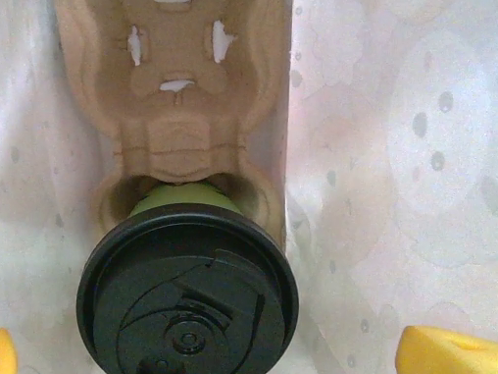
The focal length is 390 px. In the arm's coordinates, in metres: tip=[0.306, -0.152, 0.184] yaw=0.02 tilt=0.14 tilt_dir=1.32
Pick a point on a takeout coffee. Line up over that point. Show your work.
Takeout coffee: pixel (188, 307)
Spot straight below the gripper: (199, 270)
Gap right in the image ≈ -0.004 m
Gap up in the image ≈ -0.017 m
Image right, in the arm's axes = (cos(yaw), sin(yaw)) = (cos(0.02), sin(0.02)) = (1.000, 0.020)
Image up, in the arm's axes = (-sin(yaw), cos(yaw)) = (-0.020, 1.000)
Move = gap right × image right + gap up × image up = -0.004 × (1.000, 0.020) + (-0.017) × (-0.020, 1.000) = (-0.004, -0.017) m
Target = tip + move = (0.306, -0.152) + (-0.004, -0.017) = (0.302, -0.169) m
Distance to move = √((-0.004)² + (-0.017)²) = 0.017 m
Lined up to begin with (within 0.02 m)? 0.017 < 0.02, so yes
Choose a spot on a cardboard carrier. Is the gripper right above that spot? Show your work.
Cardboard carrier: pixel (174, 77)
Spot straight below the gripper: (199, 270)
Gap right in the image ≈ -0.011 m
Gap up in the image ≈ 0.063 m
Image right, in the arm's axes = (cos(yaw), sin(yaw)) = (cos(0.02), sin(0.02)) = (1.000, 0.020)
Image up, in the arm's axes = (-sin(yaw), cos(yaw)) = (-0.020, 1.000)
Move = gap right × image right + gap up × image up = -0.011 × (1.000, 0.020) + 0.063 × (-0.020, 1.000) = (-0.012, 0.063) m
Target = tip + move = (0.306, -0.152) + (-0.012, 0.063) = (0.294, -0.089) m
Distance to move = √((-0.012)² + 0.063²) = 0.064 m
Lined up (within 0.02 m)? 0.064 ≥ 0.02, so no
